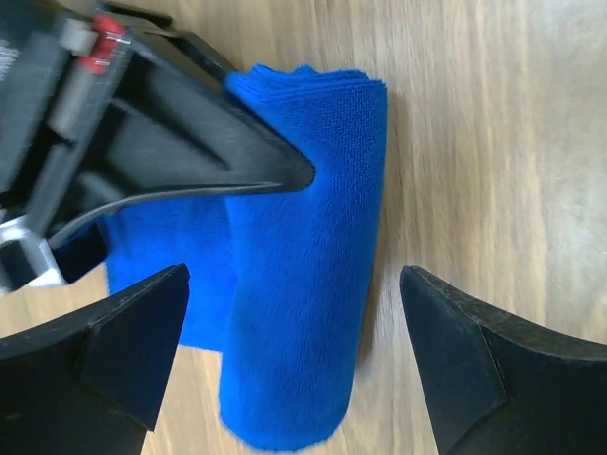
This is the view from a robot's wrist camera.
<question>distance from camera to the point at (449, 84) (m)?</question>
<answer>Approx. 0.159 meters</answer>
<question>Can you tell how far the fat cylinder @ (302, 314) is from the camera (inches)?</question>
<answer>Approx. 6.1 inches</answer>
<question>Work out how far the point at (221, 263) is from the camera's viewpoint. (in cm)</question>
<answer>Approx. 21.6 centimeters</answer>
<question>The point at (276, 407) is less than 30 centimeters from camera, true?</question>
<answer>Yes</answer>
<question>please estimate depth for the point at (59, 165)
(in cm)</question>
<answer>Approx. 15.0 centimeters</answer>
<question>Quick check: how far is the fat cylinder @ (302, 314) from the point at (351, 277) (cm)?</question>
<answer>Approx. 2.5 centimeters</answer>
